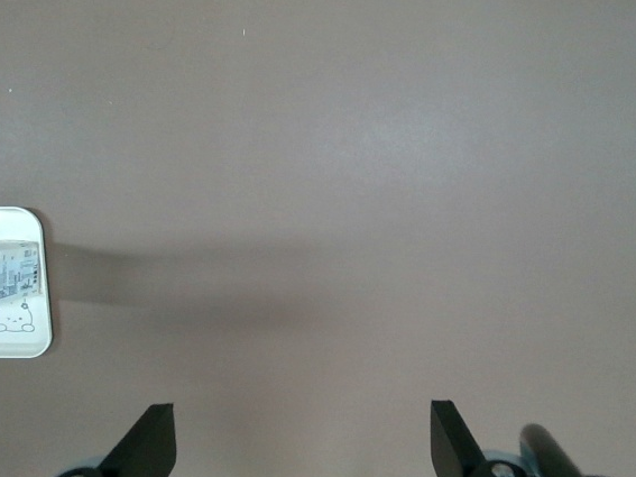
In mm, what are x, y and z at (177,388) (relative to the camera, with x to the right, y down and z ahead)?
(-210, 226, 648)

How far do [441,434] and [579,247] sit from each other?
0.57 meters

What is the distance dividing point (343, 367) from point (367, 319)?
0.267ft

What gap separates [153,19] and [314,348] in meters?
0.50

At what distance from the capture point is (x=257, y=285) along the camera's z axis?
62.3 centimetres

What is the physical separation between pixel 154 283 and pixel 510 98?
557mm

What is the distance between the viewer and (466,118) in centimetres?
58.2

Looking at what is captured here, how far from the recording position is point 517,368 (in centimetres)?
62.3

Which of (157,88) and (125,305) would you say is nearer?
(157,88)

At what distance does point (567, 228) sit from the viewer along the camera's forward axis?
595 mm

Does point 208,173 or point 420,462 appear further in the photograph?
point 420,462

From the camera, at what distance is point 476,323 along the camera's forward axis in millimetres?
617

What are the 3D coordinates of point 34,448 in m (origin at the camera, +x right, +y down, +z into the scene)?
(-0.439, 0.325, 0.670)

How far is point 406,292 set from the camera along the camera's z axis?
61.5 centimetres

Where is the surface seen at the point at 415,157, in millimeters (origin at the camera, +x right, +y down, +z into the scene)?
(133, -110, 592)

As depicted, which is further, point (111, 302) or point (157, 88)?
point (111, 302)

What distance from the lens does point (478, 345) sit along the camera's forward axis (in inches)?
24.43

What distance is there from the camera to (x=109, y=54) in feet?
1.94

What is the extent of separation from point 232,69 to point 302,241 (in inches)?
9.83

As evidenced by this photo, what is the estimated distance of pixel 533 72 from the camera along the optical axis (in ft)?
1.87

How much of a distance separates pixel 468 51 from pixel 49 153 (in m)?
0.58
